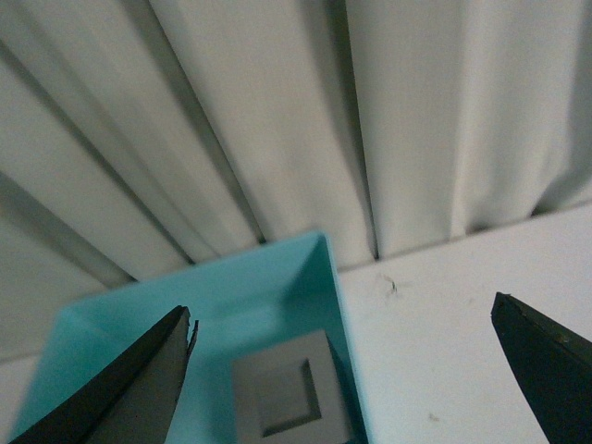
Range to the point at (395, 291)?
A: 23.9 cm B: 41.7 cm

B: 41.7 cm

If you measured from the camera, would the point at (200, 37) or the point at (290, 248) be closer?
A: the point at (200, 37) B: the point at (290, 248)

A: the point at (200, 37)

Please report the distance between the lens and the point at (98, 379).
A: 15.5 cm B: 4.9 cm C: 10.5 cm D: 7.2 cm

D: 7.2 cm

